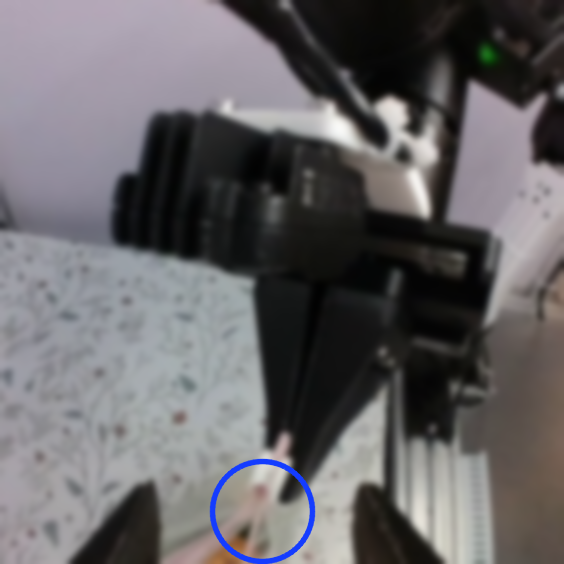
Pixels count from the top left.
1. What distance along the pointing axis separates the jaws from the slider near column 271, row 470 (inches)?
1.1
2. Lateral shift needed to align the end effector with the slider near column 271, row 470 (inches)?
right 0.2
